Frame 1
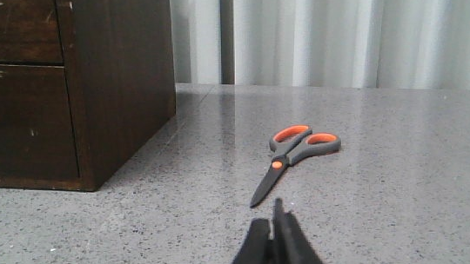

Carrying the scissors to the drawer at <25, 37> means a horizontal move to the left in the frame.
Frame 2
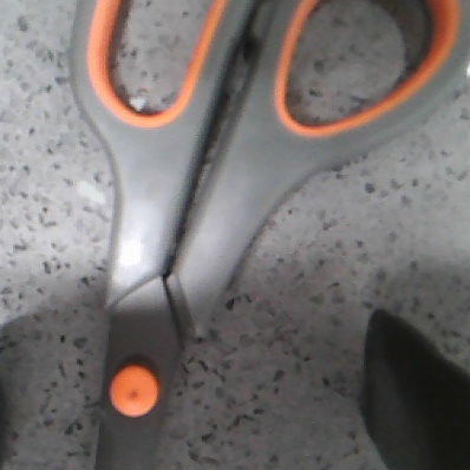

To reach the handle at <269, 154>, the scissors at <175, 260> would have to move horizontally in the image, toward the right.
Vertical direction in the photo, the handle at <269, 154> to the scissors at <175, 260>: down.
